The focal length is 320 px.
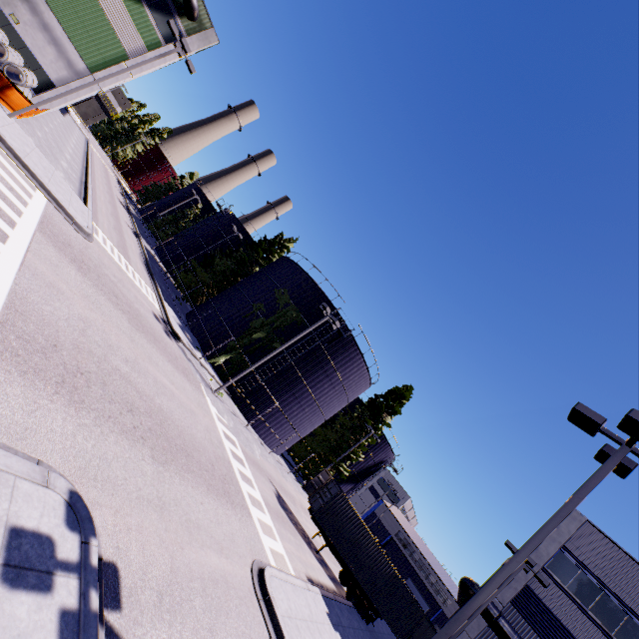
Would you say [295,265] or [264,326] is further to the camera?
[295,265]

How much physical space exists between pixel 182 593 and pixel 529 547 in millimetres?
7464

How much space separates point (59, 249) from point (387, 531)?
231ft

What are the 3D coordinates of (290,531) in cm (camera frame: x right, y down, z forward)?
(-173, 1248, 1880)

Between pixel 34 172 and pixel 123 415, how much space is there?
42.9ft

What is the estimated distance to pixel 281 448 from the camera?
31.9 metres

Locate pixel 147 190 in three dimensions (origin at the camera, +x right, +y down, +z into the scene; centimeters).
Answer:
(-3649, -2739, 6769)

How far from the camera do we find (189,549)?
813 centimetres

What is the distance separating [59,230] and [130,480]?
12.0 meters

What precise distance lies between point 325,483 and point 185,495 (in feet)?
52.8

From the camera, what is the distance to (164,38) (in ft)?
80.3

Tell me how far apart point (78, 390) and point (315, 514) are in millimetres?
18139

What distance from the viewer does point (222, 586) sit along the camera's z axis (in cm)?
850

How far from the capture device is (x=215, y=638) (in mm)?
6980

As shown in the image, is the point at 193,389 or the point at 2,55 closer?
the point at 193,389

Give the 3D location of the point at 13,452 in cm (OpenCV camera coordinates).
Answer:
(-491, 214, 512)

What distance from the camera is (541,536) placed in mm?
6785

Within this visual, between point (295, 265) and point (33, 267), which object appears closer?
point (33, 267)

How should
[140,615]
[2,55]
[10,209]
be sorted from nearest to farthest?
[140,615] → [10,209] → [2,55]

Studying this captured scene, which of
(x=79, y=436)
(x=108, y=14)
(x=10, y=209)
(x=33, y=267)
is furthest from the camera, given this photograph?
(x=108, y=14)

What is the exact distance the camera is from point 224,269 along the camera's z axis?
3816cm

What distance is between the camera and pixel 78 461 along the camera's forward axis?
253 inches

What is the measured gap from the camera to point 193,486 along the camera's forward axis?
10562 millimetres
